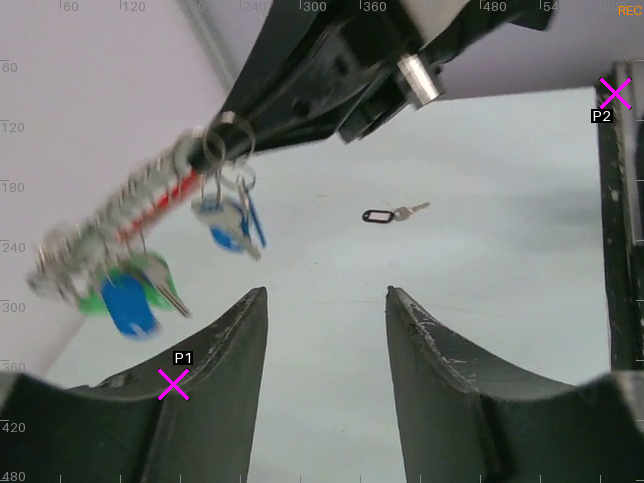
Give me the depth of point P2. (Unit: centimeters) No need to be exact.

65

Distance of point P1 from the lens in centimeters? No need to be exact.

7

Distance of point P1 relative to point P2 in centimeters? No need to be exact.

79

